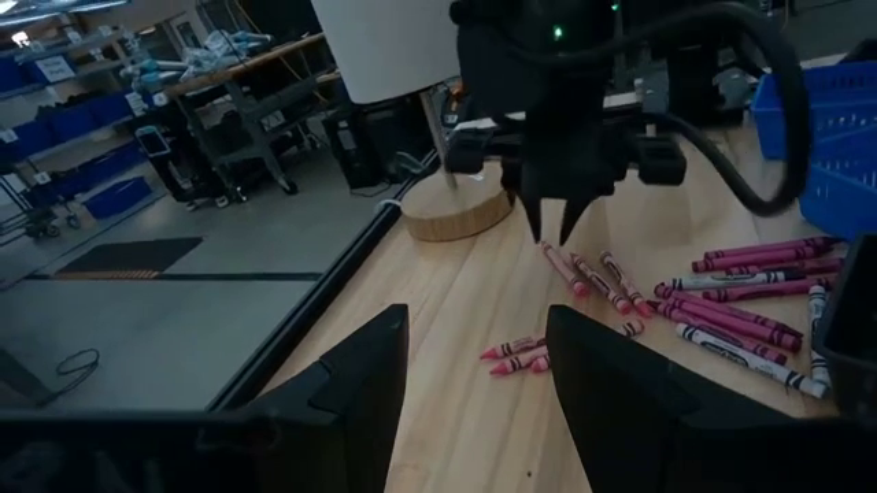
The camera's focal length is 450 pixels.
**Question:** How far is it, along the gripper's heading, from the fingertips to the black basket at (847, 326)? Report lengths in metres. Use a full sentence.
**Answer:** The fingertips would draw even with the black basket at (847, 326) after a forward move of 0.115 metres.

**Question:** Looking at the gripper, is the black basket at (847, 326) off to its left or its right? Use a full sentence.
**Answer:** With the gripper as reference, the black basket at (847, 326) sits to the right.

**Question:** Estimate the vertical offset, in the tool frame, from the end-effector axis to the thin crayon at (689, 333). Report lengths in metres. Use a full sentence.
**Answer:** The up/down move of the end effector in its own frame that lines it up with the thin crayon at (689, 333) is 0.098 metres down.

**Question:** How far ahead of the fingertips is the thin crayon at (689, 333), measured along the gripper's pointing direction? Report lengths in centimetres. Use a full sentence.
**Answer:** The fingertips would draw even with the thin crayon at (689, 333) after a forward move of 16.3 centimetres.

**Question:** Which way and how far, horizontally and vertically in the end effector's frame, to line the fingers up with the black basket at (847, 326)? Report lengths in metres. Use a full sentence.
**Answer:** To center the black basket at (847, 326) on the tool axis, the gripper moves 0.210 metres right and 0.065 metres down.

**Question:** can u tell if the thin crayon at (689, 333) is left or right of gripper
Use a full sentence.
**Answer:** Relative to my fingers, the thin crayon at (689, 333) is on my right.

